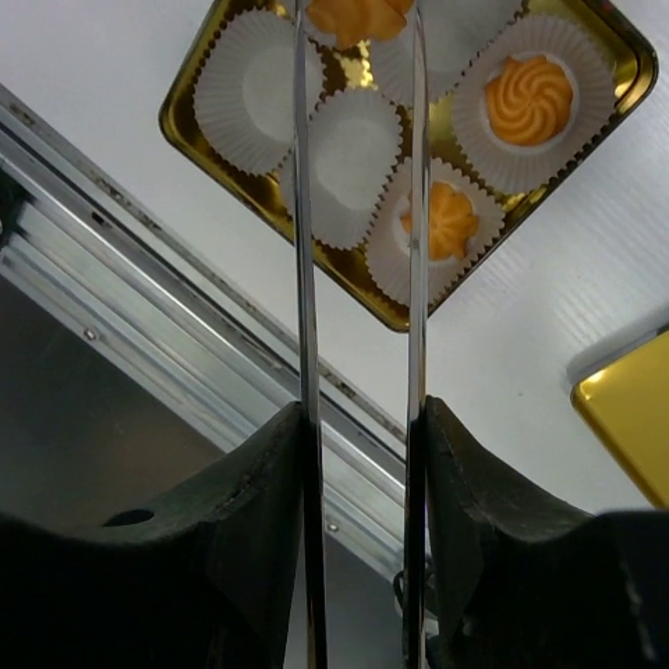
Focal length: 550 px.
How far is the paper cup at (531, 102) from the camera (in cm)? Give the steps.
Physical span ≈ 6.3 cm
Edge pixels: (483, 53), (577, 150)
Span in pixels = √((577 - 483)² + (150 - 53)²) = 135 px
Distance from the camera = focal length × physical span / span in pixels = 550 × 6.3 / 135 = 25.7 cm
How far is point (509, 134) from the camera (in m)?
0.271
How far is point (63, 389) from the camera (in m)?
0.451
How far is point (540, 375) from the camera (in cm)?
34.2
